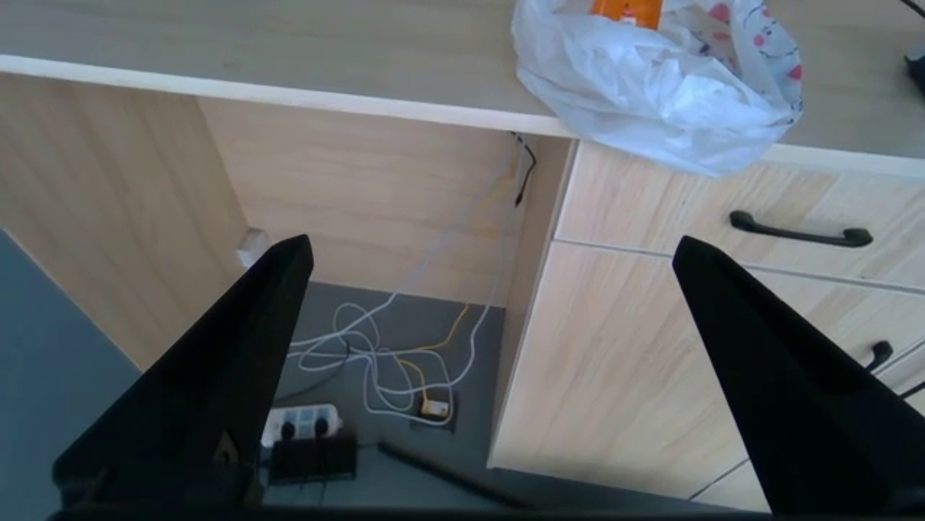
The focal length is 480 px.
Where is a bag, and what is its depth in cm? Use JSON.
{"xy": [682, 94], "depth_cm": 31.9}
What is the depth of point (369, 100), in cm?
41.4
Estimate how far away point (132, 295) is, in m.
0.911
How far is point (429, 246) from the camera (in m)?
1.210
